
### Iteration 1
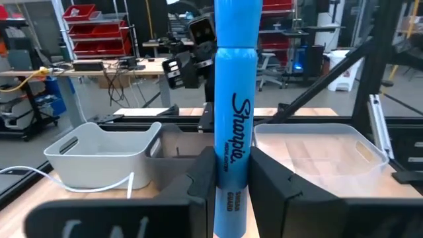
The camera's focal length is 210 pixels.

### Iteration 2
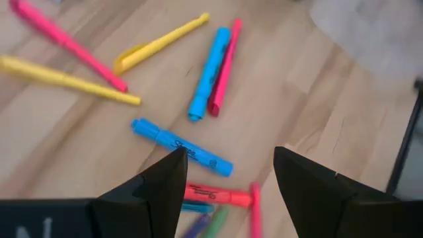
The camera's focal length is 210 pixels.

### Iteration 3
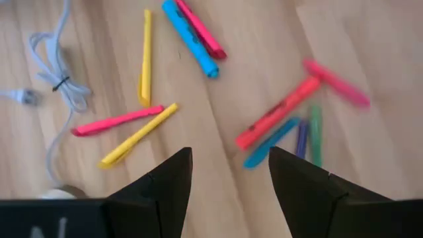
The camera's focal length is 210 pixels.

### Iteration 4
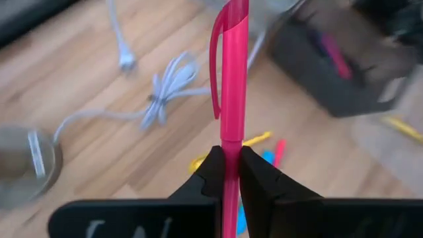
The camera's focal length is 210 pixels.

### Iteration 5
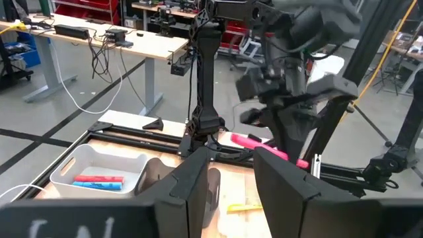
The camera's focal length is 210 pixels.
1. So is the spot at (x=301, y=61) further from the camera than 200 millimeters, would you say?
Yes
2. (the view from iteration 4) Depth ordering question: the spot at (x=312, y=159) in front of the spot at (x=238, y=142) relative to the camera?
No
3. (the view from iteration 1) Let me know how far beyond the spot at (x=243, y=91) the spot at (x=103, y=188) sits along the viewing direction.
~319 millimeters
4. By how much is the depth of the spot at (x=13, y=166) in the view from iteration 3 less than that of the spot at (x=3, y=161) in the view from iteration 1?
1726 millimeters
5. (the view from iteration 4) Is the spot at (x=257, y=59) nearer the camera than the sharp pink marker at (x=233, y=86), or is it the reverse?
The sharp pink marker at (x=233, y=86)
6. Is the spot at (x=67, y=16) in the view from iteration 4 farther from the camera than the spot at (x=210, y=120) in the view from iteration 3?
Yes
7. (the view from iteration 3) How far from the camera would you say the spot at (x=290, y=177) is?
~83 millimeters
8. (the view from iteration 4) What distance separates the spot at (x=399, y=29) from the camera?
~411 millimeters
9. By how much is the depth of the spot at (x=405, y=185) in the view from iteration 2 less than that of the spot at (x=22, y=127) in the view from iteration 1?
1992 millimeters
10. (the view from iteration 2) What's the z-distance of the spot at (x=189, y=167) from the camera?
~246 millimeters
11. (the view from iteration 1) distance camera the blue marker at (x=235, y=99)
~82 millimeters
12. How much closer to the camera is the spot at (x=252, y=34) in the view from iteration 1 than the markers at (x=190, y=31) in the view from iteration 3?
196 millimeters
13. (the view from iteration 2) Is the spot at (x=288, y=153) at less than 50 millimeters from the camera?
No
